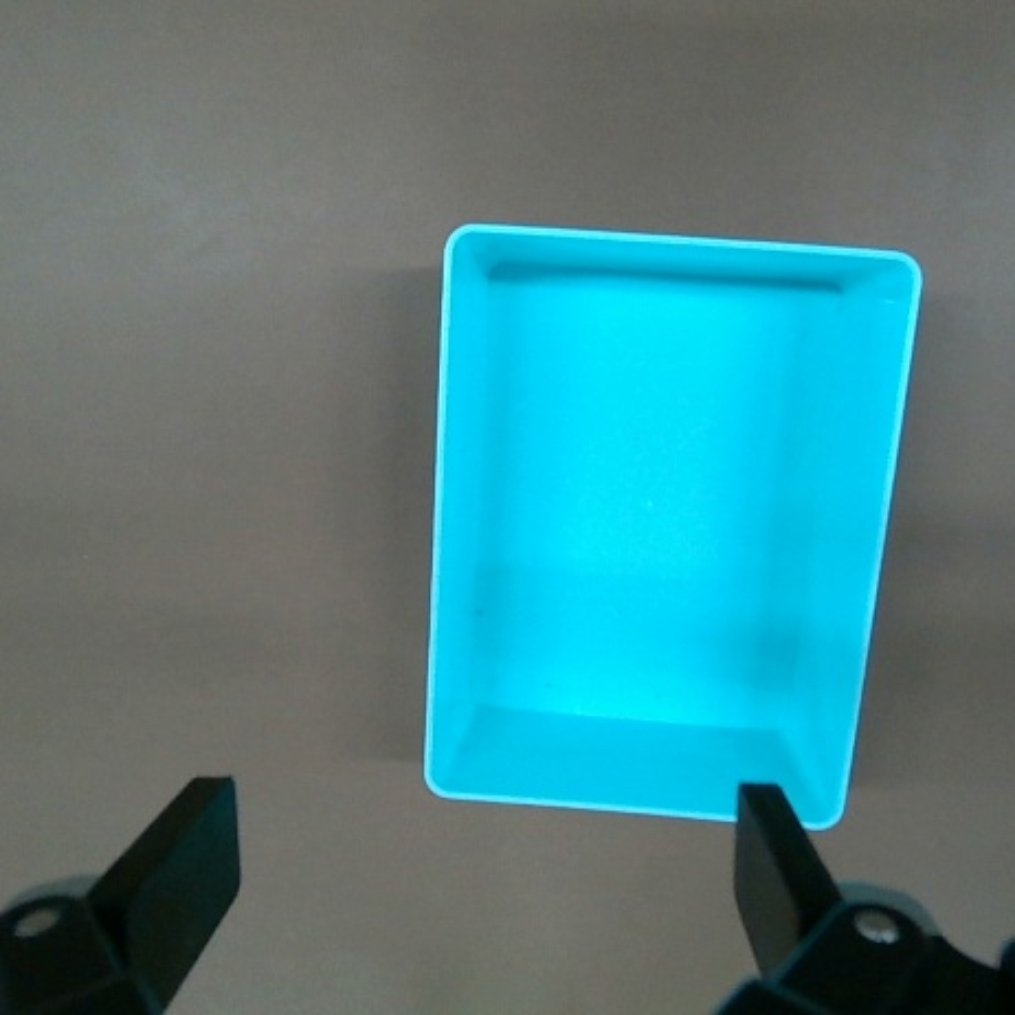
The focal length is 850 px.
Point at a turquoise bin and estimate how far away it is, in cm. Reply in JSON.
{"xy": [668, 411], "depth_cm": 54.1}
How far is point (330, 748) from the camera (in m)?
0.599
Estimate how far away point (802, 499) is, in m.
0.544
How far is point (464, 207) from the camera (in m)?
0.527
